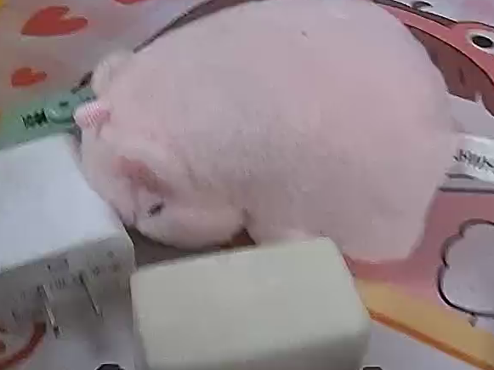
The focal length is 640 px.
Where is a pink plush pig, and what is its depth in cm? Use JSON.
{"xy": [286, 116], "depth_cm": 16.8}
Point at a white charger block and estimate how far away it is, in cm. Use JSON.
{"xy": [258, 335], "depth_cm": 12.9}
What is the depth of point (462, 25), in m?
0.344
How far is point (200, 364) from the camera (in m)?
0.126
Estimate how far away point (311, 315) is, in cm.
13.3
